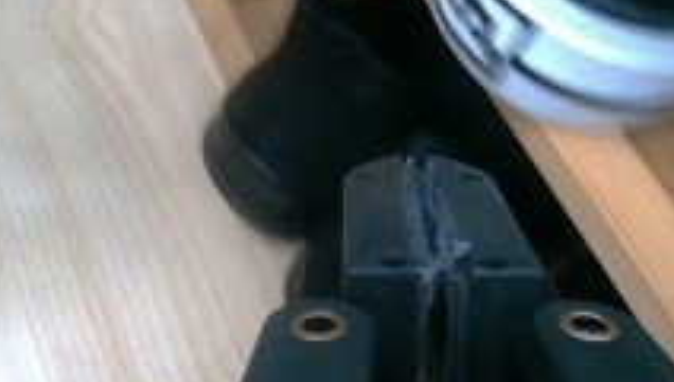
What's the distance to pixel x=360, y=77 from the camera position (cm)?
It's 25.6 cm away.
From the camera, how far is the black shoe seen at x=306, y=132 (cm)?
28.2 cm or so.
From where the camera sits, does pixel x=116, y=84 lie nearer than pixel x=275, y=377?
No
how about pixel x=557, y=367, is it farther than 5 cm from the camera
Yes
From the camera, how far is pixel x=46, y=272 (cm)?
31.2 cm, roughly.
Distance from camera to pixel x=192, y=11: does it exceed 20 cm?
Yes
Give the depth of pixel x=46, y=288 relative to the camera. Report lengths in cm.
30.9 cm.
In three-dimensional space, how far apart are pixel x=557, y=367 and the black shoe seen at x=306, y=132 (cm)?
That's roughly 22.2 cm.
